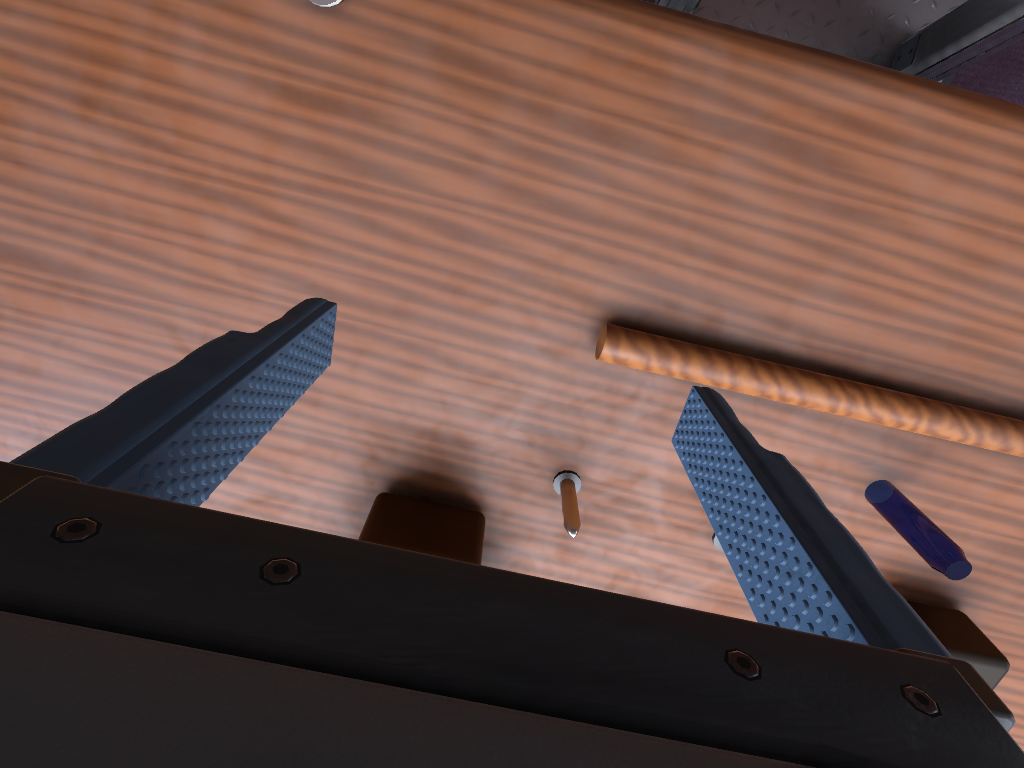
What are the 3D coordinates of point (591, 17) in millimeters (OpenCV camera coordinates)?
(46, -212, 331)

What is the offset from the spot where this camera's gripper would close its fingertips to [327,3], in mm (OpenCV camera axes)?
(-104, -212, 116)

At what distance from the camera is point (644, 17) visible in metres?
0.332

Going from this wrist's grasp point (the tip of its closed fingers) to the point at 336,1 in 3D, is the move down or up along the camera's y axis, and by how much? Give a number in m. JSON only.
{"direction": "up", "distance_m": 0.215}

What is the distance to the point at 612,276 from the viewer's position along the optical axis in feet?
1.275

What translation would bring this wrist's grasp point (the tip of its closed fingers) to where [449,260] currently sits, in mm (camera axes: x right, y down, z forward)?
(-42, -80, 179)

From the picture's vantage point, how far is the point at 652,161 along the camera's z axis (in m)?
0.360

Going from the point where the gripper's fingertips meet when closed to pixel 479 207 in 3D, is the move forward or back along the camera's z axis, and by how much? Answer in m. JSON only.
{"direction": "forward", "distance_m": 0.165}

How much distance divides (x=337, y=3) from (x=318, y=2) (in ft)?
0.035

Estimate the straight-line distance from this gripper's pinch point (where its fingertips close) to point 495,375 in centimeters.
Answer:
21.1

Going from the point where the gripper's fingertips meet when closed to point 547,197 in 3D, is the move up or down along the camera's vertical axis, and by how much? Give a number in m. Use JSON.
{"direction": "up", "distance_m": 0.117}

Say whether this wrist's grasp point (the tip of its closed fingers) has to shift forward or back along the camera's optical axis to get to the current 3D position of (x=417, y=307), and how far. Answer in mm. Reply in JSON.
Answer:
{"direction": "forward", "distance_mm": 192}

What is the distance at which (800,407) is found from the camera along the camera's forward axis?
1.390ft

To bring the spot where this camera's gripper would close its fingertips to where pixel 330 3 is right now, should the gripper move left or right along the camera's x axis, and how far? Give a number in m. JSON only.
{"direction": "left", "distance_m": 0.102}

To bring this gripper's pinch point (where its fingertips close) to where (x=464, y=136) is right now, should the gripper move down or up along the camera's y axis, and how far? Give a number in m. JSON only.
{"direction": "up", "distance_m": 0.151}

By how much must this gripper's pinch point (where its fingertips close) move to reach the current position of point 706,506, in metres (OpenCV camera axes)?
(0.059, 0.041, -0.034)

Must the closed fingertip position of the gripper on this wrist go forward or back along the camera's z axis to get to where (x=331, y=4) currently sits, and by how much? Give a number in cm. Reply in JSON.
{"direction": "forward", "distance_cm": 12.0}

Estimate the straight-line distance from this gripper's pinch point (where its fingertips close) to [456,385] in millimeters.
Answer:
218
